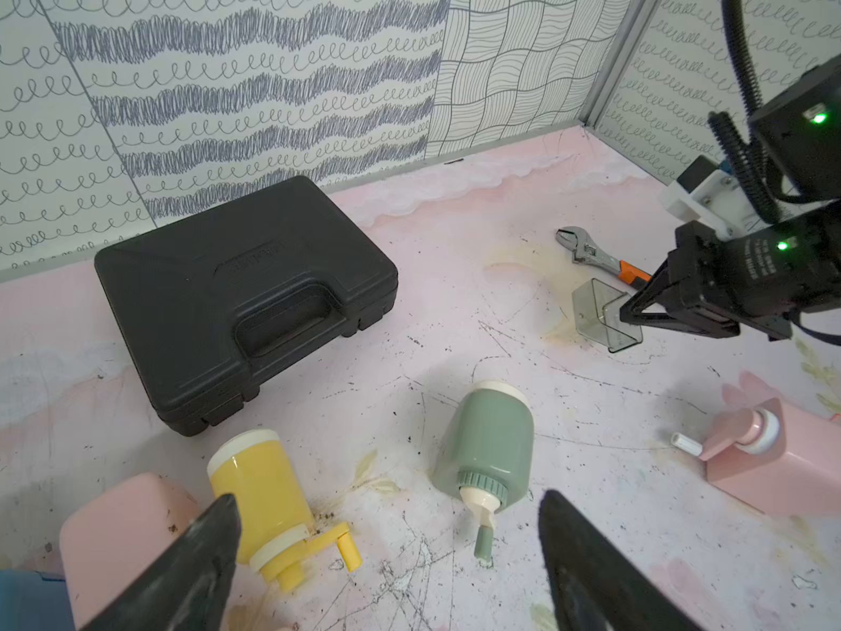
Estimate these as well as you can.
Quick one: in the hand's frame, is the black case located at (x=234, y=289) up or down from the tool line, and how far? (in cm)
4.0 centimeters down
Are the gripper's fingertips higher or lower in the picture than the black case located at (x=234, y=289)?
lower
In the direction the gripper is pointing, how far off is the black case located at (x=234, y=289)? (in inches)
9.0 inches
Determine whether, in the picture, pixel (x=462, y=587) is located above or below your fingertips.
below
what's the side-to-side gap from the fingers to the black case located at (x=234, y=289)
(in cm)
13.7 centimeters left
